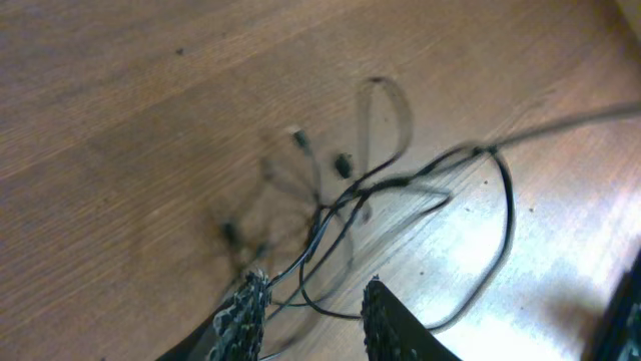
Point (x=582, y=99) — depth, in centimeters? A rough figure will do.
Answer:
58 cm
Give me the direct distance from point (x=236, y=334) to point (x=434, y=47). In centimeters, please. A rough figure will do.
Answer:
48 cm
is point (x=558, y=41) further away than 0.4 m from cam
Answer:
yes
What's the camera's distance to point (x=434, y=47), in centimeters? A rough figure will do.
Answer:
46 cm
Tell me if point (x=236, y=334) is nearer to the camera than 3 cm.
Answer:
no
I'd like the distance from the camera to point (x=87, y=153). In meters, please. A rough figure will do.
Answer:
0.27 m
